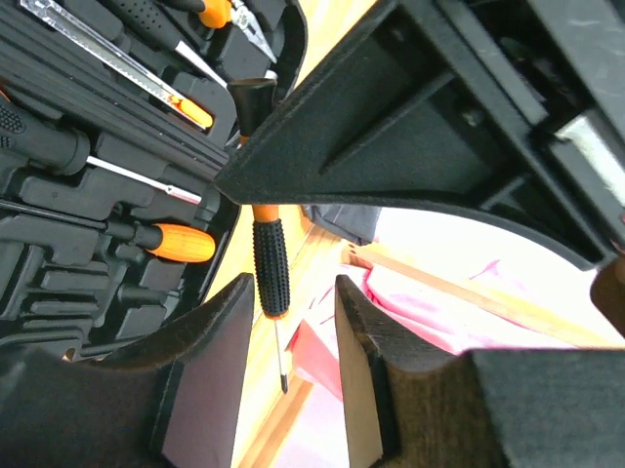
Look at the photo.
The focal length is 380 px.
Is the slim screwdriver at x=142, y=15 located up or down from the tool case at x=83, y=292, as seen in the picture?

up

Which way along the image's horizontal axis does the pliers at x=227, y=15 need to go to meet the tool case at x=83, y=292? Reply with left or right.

left

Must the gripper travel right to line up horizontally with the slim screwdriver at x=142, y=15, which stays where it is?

no

